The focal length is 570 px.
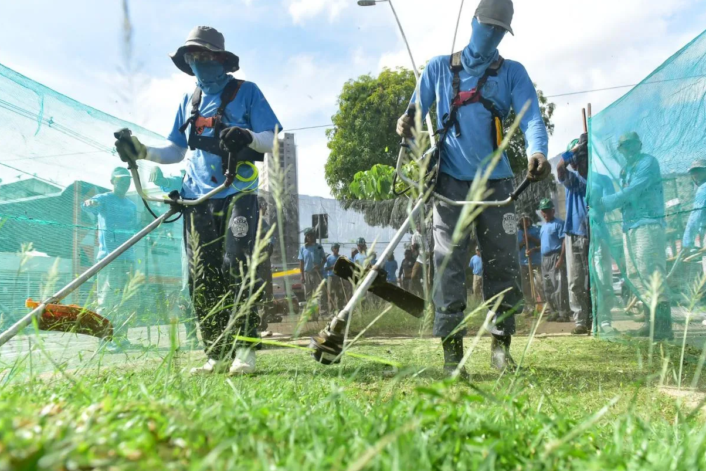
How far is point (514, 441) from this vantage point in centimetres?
107

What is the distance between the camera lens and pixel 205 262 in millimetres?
3746

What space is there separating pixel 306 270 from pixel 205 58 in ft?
23.9

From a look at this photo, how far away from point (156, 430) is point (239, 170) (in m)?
2.72

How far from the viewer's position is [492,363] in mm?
3592

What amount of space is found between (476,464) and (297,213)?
11.0 meters

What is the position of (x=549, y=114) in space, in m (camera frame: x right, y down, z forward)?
(7.65, -4.71, 22.08)

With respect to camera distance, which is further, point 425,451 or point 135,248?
point 135,248

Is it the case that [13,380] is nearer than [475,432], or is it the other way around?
[475,432]

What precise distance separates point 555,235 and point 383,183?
9.51m

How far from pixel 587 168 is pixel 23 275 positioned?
5.63 metres

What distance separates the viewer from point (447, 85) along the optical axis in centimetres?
375

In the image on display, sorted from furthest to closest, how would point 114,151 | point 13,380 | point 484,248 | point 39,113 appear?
point 114,151, point 39,113, point 484,248, point 13,380

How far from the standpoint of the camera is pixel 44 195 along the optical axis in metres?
4.28

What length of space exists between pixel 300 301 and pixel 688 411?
9413 mm

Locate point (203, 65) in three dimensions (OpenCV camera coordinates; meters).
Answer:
(-1.01, -1.15, 3.87)

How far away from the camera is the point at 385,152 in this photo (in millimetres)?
23676

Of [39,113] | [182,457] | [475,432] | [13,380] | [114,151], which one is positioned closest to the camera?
[182,457]

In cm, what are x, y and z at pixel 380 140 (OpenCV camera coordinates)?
(115, -398, 2384)

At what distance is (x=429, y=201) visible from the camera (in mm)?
3881

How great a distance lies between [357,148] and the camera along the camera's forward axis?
24.2 meters

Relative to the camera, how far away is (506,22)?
3.58m

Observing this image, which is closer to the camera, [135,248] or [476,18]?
[476,18]
